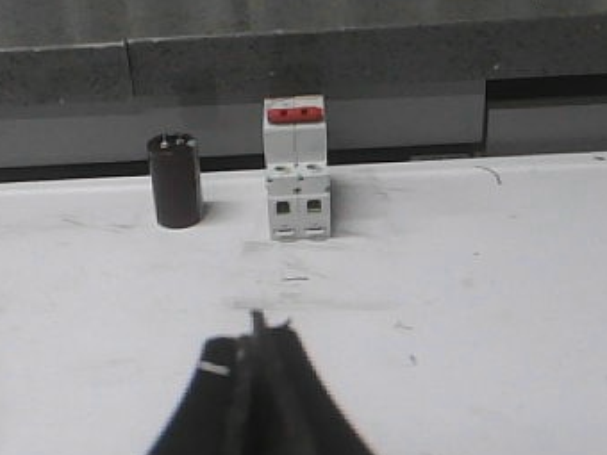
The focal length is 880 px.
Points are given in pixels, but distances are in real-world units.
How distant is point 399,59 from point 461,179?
0.085 meters

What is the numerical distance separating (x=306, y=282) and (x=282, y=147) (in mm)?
78

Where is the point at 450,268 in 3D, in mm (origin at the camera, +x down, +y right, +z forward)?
(21, 78, 477)

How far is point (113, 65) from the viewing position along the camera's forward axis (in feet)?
1.796

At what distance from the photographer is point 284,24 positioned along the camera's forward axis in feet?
1.831

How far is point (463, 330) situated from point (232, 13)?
0.909ft

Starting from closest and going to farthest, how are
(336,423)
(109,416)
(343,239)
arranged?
(336,423) < (109,416) < (343,239)

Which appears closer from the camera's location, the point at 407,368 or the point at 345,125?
the point at 407,368

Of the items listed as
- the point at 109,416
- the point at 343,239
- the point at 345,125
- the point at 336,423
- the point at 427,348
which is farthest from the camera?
the point at 345,125

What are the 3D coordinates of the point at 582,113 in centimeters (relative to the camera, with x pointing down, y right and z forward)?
(-7.5, 18.2, 58.7)

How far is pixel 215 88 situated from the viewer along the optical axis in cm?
56.3

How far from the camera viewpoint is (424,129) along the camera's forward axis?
1.943 feet

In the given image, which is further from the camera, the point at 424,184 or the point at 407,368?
the point at 424,184

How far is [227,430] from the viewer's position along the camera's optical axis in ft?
0.291

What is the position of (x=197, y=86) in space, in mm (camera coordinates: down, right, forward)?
(-91, -69, 562)

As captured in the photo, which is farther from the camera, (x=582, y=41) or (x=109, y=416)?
(x=582, y=41)

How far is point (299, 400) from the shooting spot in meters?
0.094

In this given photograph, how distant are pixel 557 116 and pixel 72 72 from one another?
0.318 m

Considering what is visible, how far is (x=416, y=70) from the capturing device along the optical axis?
0.556 metres

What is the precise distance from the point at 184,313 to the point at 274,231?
0.081 meters

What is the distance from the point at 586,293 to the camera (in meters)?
0.453

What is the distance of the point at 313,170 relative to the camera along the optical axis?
0.489 metres

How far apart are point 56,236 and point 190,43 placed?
0.146m
